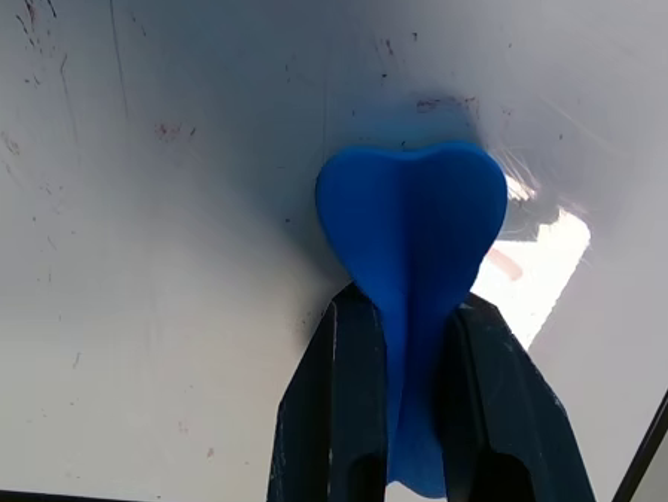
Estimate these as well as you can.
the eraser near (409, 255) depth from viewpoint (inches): 4
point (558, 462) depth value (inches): 3
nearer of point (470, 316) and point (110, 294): point (470, 316)
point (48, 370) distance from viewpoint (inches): 6
